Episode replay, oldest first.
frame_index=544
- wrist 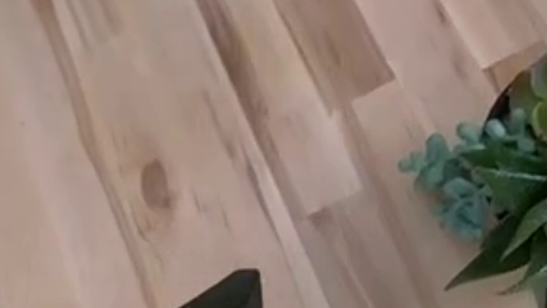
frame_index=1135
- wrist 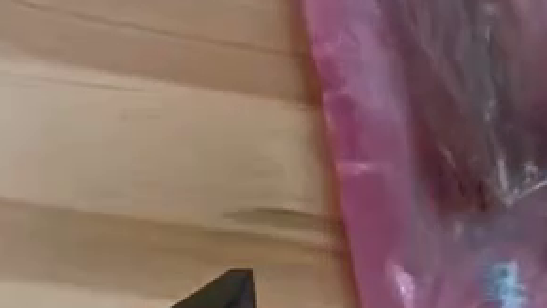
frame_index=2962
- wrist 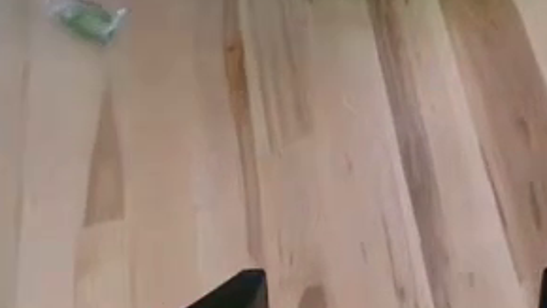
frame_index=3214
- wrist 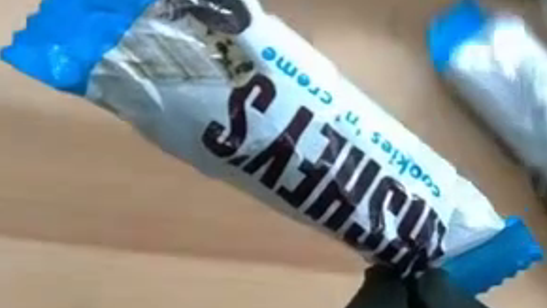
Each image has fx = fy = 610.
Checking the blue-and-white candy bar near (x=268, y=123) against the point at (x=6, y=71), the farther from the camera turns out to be the point at (x=6, y=71).
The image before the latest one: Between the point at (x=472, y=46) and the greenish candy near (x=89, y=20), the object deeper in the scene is the greenish candy near (x=89, y=20).
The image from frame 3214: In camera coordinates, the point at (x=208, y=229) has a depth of 16.0 cm.
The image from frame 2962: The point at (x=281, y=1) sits 42.8 cm from the camera.
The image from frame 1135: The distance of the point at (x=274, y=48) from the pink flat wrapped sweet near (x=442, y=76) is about 3.2 cm.
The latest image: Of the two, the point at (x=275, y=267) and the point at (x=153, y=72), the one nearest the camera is the point at (x=153, y=72).
